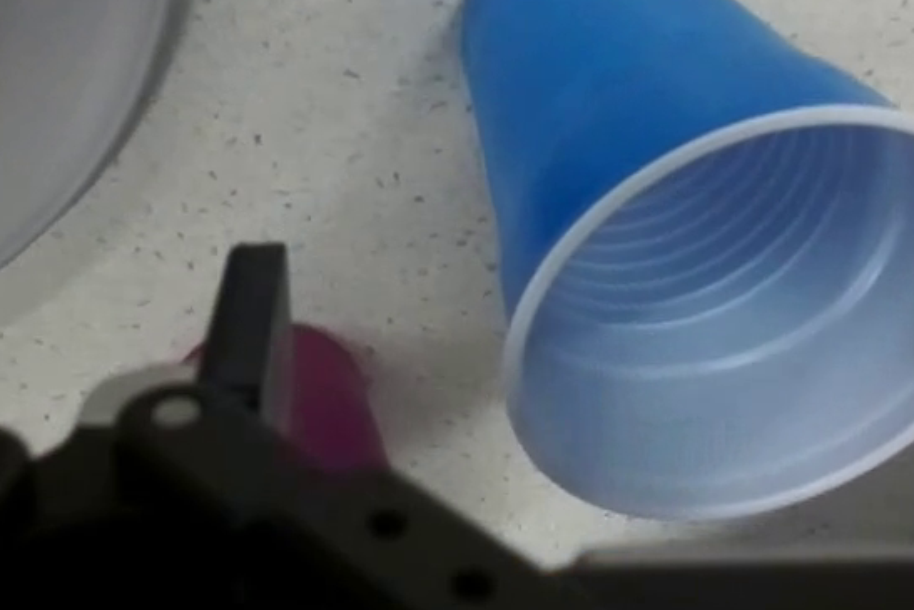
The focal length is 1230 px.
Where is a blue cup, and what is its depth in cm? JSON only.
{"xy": [737, 206], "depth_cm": 25.7}
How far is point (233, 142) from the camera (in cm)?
30.6
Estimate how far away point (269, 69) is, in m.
0.296
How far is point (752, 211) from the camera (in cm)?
25.5
